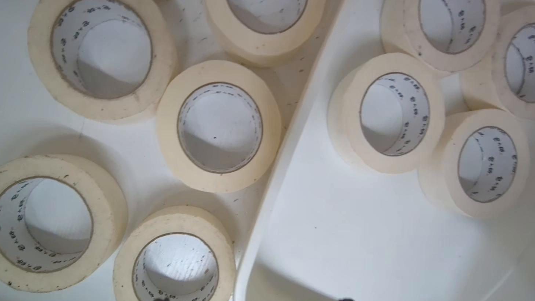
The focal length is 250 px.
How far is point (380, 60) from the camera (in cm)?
24.9
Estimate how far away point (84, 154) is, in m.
0.249
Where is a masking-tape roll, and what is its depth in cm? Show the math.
Location: (26, 265)
Edges: (35, 155), (59, 289)
Apparent size = √((59 - 35)² + (289 - 155)²) = 136 px
True size ≈ 11.2 cm
Distance from the camera = focal length × true size / apparent size = 250 × 11.2 / 136 = 20.6 cm
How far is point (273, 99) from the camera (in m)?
0.237
